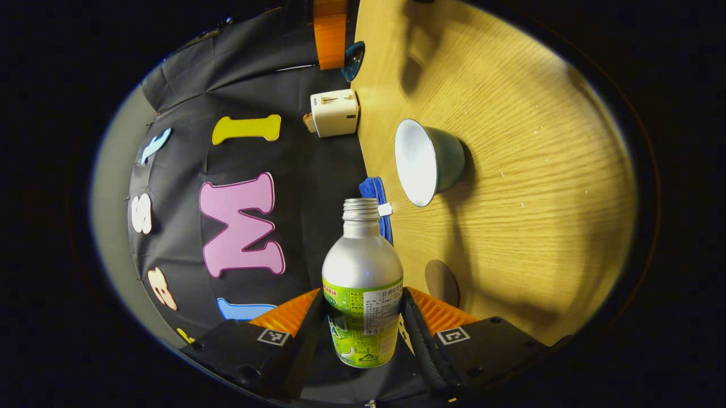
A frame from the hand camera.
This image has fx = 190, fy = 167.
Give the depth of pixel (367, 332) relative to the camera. 105 millimeters
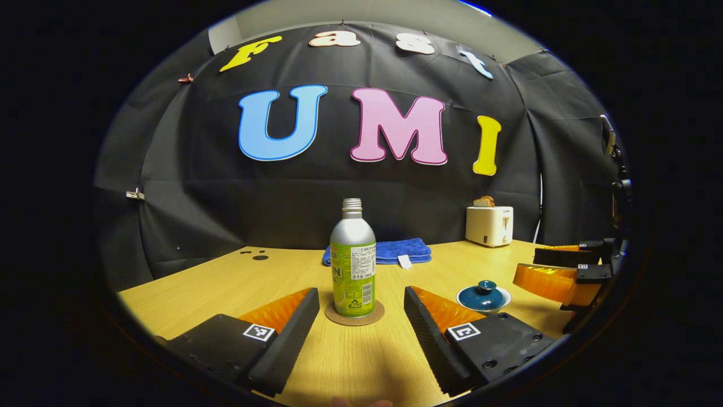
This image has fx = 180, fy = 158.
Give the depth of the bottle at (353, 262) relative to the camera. 222 millimeters
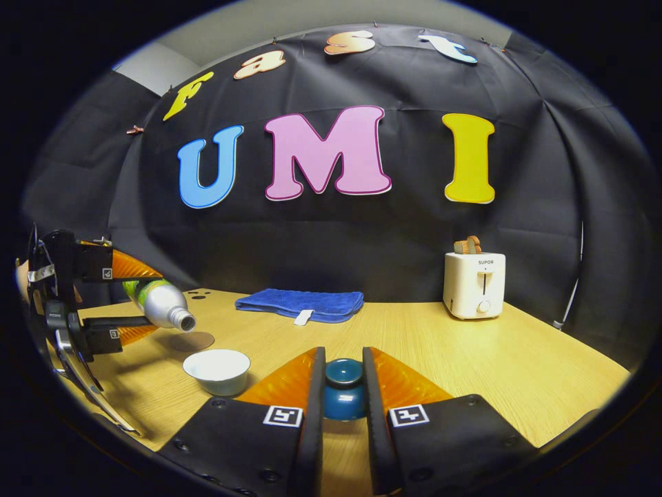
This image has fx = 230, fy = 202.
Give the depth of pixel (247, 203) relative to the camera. 690 millimeters
